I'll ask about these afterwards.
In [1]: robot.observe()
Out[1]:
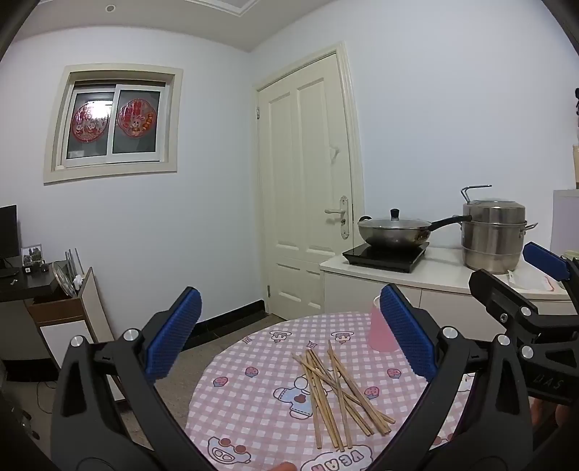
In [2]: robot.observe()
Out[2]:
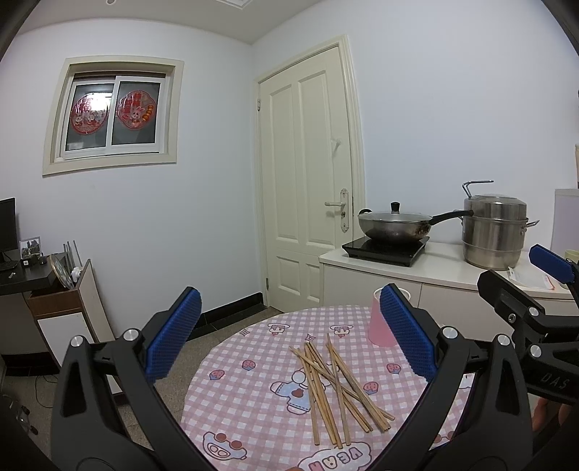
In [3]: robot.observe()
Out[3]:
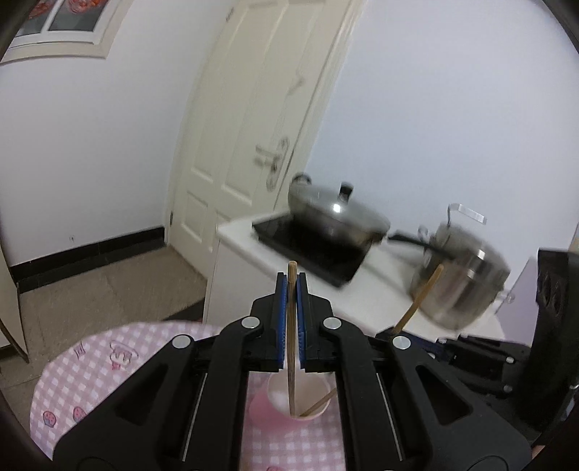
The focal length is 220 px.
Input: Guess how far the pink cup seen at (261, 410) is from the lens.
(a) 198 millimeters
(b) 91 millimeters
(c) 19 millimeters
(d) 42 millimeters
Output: a
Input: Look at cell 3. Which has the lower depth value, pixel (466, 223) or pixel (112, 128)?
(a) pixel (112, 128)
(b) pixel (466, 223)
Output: b
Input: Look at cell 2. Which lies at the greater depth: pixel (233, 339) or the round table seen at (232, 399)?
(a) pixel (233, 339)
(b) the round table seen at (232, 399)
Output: a
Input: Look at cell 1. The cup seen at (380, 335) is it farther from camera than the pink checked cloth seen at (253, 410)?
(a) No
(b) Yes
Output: b
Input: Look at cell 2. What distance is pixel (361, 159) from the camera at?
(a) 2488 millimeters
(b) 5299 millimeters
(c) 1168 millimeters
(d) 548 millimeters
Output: c
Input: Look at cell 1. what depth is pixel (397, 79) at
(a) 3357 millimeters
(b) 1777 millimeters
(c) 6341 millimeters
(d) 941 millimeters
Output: d
